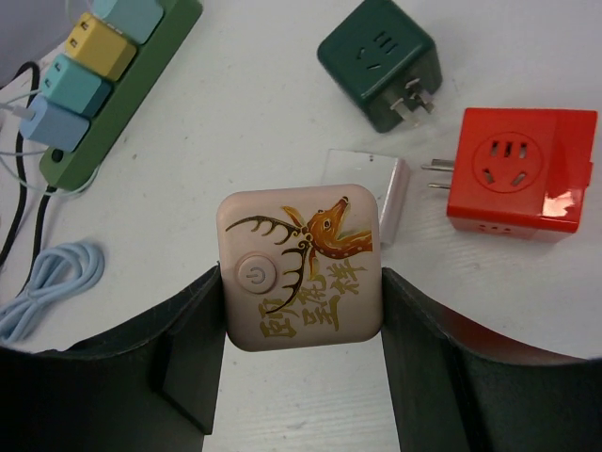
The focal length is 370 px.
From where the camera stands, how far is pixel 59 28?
1.586 ft

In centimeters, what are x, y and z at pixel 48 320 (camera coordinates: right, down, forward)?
(-29.6, 10.1, 41.6)

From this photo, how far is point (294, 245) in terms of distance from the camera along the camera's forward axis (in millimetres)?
124

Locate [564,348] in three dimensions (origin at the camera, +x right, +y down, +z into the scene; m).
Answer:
(0.147, 0.067, 0.210)

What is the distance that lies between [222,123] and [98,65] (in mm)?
129

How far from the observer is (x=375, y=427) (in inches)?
9.82

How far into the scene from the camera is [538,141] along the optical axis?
0.176 metres

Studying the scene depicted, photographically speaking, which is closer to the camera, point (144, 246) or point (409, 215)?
point (409, 215)

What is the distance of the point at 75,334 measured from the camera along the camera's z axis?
39.3cm

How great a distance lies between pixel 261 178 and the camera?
1.032 ft

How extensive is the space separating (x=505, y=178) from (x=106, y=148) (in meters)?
0.391

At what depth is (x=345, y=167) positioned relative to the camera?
0.829ft

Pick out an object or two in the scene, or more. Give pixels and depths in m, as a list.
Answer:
- pink cube plug (301,245): 0.125 m

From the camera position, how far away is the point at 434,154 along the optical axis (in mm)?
256

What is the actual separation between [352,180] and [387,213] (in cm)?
3.3

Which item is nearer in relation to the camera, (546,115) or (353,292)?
(353,292)

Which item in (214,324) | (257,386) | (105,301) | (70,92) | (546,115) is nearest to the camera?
(214,324)

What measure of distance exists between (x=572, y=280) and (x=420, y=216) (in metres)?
0.095
